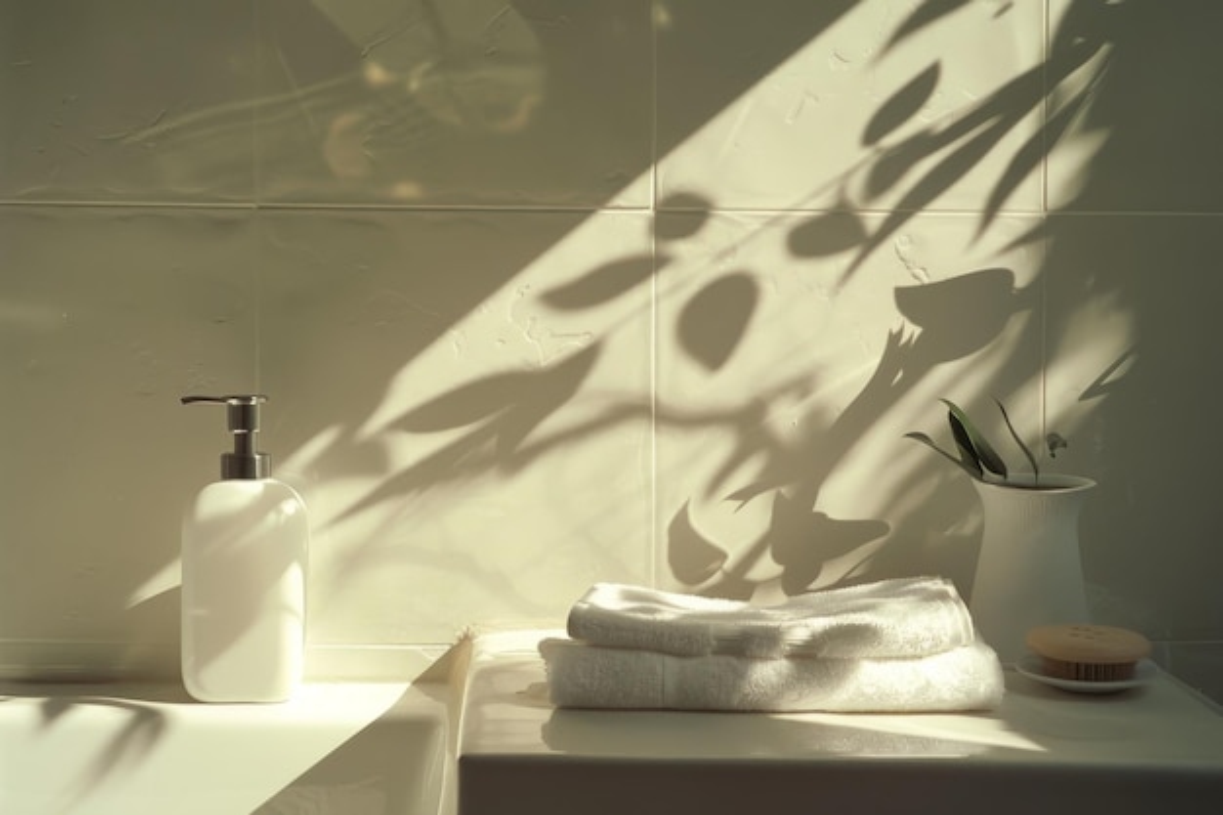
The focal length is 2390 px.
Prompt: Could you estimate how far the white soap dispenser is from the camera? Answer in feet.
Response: approx. 4.9 ft

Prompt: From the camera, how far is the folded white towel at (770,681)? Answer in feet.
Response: approx. 4.5 ft

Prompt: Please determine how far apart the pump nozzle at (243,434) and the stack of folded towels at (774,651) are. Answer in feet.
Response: approx. 1.2 ft

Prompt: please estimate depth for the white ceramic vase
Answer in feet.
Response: approx. 4.9 ft

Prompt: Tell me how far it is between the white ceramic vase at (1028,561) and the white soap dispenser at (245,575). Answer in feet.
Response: approx. 1.6 ft

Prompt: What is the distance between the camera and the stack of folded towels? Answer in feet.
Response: approx. 4.5 ft

